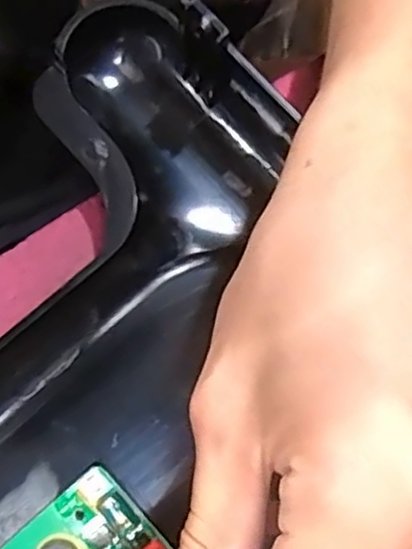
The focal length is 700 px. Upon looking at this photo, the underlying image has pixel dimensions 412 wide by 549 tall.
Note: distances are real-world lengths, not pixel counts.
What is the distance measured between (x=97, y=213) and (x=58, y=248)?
0.060ft

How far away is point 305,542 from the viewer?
119 mm

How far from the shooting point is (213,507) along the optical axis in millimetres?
153

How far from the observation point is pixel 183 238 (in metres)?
0.240

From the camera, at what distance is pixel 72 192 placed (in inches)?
17.89

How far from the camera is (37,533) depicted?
0.217 metres

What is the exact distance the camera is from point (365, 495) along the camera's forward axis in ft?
0.364

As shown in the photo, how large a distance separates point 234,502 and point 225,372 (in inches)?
1.11

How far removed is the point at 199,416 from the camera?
15.7cm

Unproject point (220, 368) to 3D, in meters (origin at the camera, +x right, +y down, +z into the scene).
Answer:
(0.003, 0.021, 0.153)

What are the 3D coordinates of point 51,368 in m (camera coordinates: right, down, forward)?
(-0.051, 0.031, 0.231)

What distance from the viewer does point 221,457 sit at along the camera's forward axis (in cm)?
15.2

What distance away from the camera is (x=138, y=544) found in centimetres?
21.6

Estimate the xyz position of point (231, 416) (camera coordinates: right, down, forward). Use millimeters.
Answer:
(5, 31, 150)
